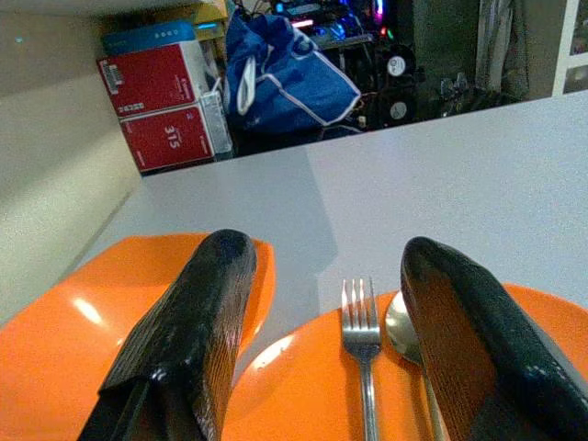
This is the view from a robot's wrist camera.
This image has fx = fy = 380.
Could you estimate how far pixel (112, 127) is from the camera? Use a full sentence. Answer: Relative to the camera, pixel (112, 127) sits at a depth of 667 mm.
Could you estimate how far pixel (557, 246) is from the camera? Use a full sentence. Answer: Relative to the camera, pixel (557, 246) sits at a depth of 306 mm.
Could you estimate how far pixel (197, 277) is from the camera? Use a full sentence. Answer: Relative to the camera, pixel (197, 277) sits at a depth of 75 mm.
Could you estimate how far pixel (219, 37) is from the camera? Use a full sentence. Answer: Relative to the camera, pixel (219, 37) sits at a depth of 785 mm.
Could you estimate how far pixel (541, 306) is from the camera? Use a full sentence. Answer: Relative to the camera, pixel (541, 306) sits at a depth of 234 mm.
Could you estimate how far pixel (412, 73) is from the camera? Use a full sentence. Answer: Relative to the camera, pixel (412, 73) sits at a depth of 929 mm.
